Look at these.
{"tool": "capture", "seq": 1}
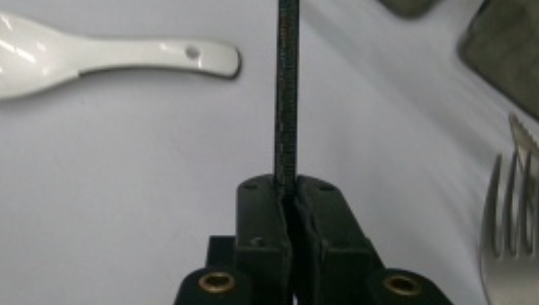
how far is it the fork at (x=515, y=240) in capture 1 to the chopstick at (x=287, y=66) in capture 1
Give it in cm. Close to 12.9 centimetres.
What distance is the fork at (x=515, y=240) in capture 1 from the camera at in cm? Somewhere near 16.8 centimetres.
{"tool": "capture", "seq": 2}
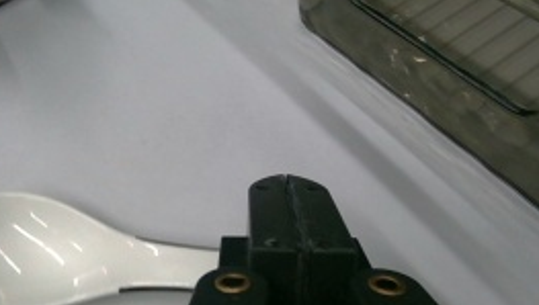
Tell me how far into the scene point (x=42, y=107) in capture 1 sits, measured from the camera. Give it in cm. Maybe 19.5 centimetres.
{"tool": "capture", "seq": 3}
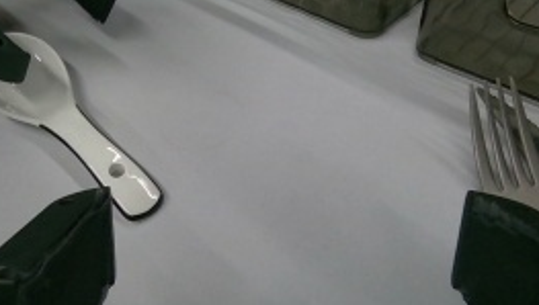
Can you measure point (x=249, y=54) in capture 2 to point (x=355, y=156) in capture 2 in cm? ~7.3 centimetres
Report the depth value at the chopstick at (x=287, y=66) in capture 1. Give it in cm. Around 8.7 centimetres.
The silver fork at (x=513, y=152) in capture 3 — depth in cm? That's 17.5 centimetres.
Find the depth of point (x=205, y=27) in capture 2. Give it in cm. It's about 21.9 centimetres away.
